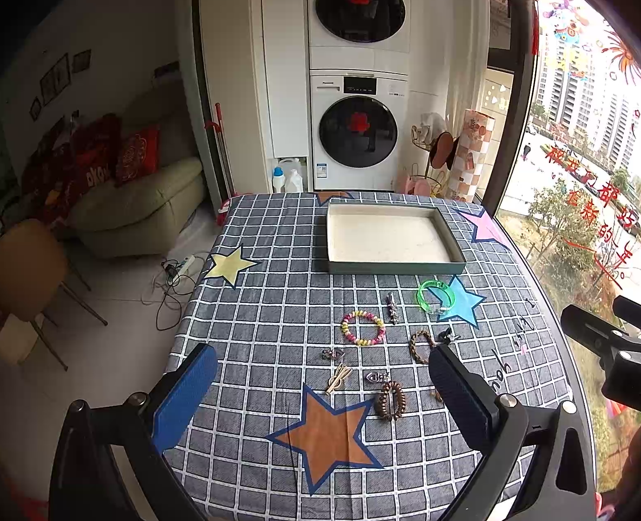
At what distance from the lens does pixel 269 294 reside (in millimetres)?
462

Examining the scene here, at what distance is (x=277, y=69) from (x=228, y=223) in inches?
46.36

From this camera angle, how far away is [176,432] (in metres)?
0.065

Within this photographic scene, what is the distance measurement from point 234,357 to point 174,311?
37.17 inches

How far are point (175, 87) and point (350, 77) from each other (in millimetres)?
1047

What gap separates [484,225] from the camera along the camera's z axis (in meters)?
0.615

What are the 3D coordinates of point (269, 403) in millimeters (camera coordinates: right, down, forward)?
(-74, 205, 317)

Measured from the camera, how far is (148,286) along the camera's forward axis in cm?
120.1

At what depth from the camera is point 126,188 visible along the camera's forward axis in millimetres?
1046

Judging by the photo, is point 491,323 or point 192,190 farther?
point 192,190

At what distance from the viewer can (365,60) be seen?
111.2cm

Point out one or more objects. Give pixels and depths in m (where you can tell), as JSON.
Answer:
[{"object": "sofa", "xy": [135, 206], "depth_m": 0.986}, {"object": "pink-and-yellow bead bracelet", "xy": [363, 328]}, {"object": "shallow grey-green tray", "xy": [394, 268], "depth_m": 0.475}, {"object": "chair", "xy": [24, 267]}, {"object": "green bangle", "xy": [435, 296]}, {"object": "brown coil hair tie", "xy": [390, 400]}]

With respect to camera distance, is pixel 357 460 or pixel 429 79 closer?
pixel 357 460

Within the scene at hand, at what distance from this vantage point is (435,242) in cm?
55.4

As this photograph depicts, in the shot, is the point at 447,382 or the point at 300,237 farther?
the point at 300,237

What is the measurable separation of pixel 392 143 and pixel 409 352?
1.453 meters

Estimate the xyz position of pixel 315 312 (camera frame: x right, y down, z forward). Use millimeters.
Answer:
(-9, 90, 431)

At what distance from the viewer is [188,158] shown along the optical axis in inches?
49.86
